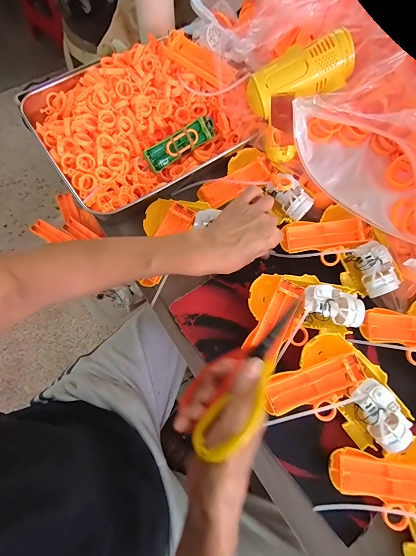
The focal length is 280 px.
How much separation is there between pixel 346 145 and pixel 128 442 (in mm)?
497

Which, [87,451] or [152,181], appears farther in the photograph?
[152,181]

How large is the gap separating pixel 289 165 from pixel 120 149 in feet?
0.785

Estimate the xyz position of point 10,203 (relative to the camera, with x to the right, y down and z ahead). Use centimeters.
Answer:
(-82.2, -30.8, 117.5)

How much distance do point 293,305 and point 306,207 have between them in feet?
0.450

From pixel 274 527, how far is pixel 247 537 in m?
0.043

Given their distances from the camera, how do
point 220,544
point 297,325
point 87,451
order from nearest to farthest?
point 220,544 → point 87,451 → point 297,325

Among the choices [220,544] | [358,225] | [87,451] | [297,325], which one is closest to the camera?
[220,544]

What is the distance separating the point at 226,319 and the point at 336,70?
0.346m

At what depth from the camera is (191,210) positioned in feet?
1.283

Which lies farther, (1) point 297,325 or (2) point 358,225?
(2) point 358,225

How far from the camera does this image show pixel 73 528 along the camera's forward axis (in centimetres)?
21.2

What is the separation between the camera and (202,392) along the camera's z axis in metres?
0.263

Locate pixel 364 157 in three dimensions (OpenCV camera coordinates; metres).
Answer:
(0.212, -0.164, 0.384)

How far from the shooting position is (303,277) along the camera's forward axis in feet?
1.182

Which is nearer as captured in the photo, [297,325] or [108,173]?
[297,325]

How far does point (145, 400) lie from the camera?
1.523ft

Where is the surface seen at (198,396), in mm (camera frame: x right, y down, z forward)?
(-9, 110, 263)

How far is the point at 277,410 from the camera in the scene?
326mm

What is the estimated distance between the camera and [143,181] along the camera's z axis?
39.0 centimetres

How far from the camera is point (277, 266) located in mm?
403

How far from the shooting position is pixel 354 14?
0.368 m

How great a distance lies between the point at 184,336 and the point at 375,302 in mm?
258
